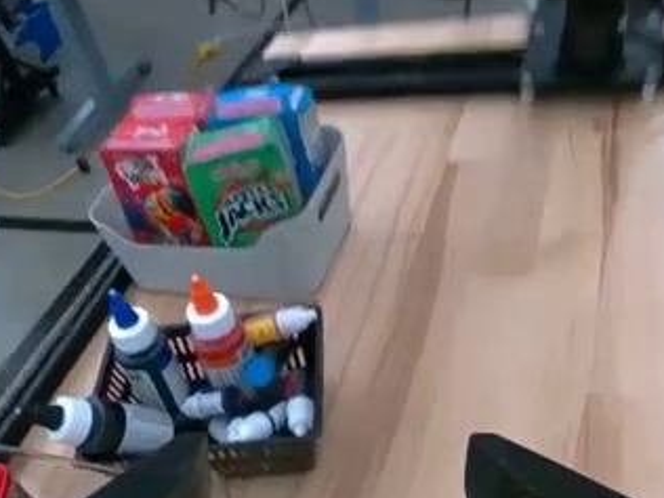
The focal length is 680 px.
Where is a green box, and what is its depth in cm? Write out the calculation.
Pixel: (240, 162)
Endpoints: (229, 128), (256, 240)
Apparent size = √((256 - 229)² + (240 - 128)²) = 115 px
Physical size ≈ 8.7 cm
Depth = focal length · physical size / apparent size = 680 · 8.7 / 115 = 51.4 cm
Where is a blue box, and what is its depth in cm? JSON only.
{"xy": [282, 101], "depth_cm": 50.9}
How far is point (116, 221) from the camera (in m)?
0.58
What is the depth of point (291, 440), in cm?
39.9
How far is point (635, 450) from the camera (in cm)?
39.4
